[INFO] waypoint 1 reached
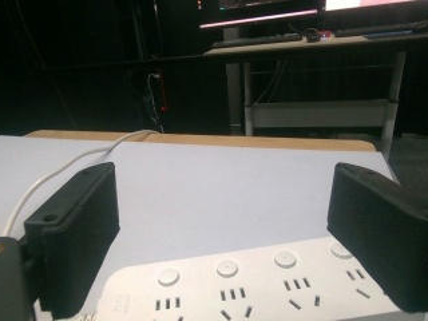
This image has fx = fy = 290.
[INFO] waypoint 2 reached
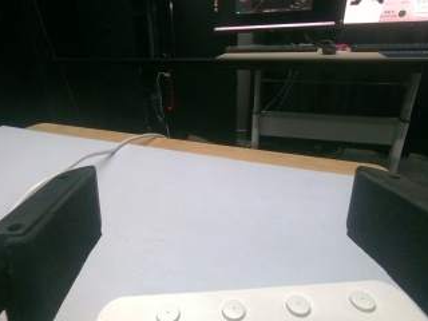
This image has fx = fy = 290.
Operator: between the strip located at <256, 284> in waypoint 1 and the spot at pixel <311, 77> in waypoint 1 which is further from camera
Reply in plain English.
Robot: The spot at pixel <311, 77> in waypoint 1 is farther.
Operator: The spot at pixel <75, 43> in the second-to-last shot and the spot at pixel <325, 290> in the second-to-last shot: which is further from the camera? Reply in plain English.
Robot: The spot at pixel <75, 43> in the second-to-last shot, by depth.
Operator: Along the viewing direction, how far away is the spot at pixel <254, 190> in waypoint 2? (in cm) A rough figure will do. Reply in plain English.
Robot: 40 cm.
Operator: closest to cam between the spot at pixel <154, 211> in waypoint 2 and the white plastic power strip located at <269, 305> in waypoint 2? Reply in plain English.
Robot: The white plastic power strip located at <269, 305> in waypoint 2 is closest.
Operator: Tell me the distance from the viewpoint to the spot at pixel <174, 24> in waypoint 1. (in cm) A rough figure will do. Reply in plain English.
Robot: I'd say 203 cm.
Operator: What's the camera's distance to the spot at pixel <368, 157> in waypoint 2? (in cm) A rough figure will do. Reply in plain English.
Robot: 197 cm, roughly.
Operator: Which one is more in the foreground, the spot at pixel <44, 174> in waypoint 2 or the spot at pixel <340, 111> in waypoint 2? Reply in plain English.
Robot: Going with the spot at pixel <44, 174> in waypoint 2.
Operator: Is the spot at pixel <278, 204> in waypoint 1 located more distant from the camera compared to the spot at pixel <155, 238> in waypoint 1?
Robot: Yes
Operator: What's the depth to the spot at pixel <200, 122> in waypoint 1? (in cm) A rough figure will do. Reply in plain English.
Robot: Somewhere near 222 cm.
